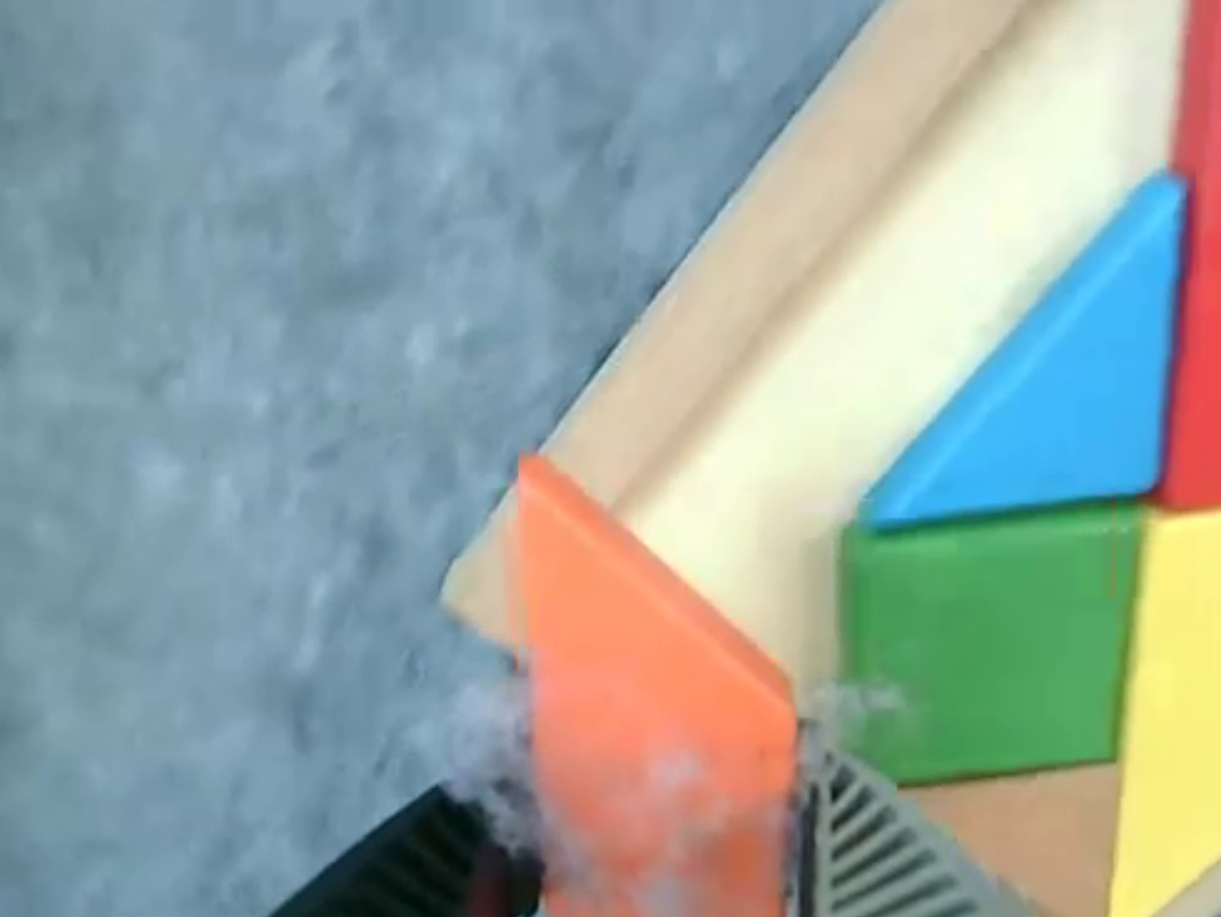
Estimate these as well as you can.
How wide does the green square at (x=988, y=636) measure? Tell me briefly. Probably around 3.5 centimeters.
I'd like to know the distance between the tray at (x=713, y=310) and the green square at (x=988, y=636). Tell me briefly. Close to 5.3 centimeters.
